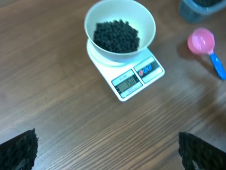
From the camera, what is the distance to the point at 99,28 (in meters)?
0.406

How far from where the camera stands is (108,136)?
37.1 cm

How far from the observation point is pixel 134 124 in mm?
384

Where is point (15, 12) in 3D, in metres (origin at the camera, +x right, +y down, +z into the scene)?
(-0.311, -0.231, 0.480)

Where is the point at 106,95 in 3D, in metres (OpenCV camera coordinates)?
(-0.017, 0.028, 0.405)

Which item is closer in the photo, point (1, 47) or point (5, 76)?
point (5, 76)

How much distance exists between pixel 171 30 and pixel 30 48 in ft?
1.431

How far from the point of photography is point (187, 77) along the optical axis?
17.23 inches

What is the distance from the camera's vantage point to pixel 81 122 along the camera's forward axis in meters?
0.379

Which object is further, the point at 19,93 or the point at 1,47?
the point at 1,47

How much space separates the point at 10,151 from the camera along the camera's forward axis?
71 mm

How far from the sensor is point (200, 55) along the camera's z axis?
0.463m

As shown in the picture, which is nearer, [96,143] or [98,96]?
[96,143]

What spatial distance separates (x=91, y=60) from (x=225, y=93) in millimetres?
391

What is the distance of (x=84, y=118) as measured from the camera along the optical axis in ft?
1.252

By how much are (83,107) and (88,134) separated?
0.221ft

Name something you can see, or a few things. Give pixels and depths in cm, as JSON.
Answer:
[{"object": "bowl", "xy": [149, 33], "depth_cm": 38.3}, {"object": "scale", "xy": [137, 78], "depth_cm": 40.5}]

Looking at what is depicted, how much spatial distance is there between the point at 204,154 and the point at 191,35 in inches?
17.88
